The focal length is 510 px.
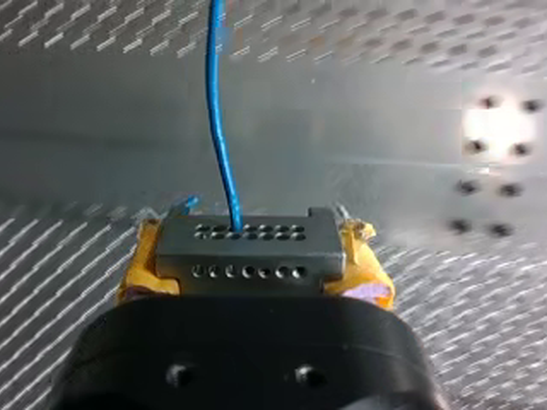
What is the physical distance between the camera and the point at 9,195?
17.24 inches

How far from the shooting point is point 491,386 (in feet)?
1.490

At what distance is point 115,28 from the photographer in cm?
40.2

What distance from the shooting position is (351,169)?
0.419 m

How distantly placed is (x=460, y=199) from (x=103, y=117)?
29.6 cm

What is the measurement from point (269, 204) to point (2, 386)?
1.028ft

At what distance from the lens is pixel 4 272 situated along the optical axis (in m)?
0.454

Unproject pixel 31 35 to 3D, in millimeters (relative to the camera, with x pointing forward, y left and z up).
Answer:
(406, 192, 135)

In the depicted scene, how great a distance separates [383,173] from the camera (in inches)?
16.46

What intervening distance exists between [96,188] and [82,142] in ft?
0.131

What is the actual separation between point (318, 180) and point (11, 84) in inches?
10.35

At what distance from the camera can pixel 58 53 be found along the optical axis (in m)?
0.408

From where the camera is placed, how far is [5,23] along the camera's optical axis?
15.94 inches

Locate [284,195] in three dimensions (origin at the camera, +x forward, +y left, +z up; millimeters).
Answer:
(427, -9, 8)

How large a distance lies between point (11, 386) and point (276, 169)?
0.328 m

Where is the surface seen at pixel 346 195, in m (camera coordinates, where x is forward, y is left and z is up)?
(0.424, -0.059, 0.008)

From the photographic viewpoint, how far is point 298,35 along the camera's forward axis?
1.301 feet

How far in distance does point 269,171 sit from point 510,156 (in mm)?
187
